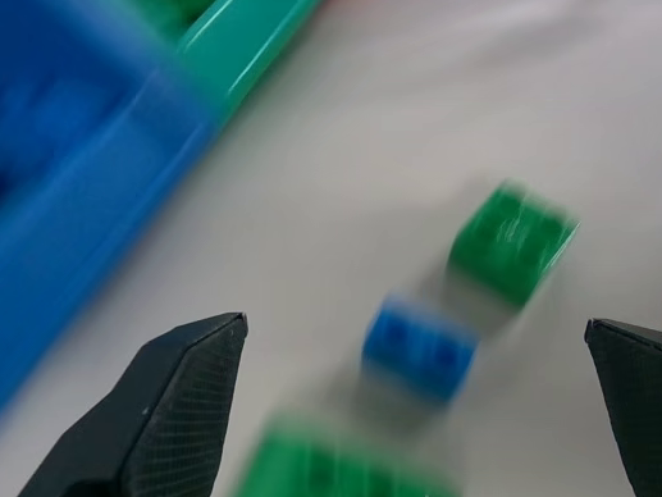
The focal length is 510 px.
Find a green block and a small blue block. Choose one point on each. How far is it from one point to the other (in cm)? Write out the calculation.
Green block: pixel (507, 247), depth ≈ 17.9 cm
Small blue block: pixel (428, 351), depth ≈ 15.8 cm
Difference in the image plane ≈ 4.6 cm
Depth difference = 17.9 - 15.8 = 2.1 cm
Distance = √(difference in the image plane² + depth difference²) = √(4.6² + 2.1²) = 5.1 cm
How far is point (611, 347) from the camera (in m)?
0.10
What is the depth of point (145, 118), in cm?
16.5
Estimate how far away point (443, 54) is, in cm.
24.3
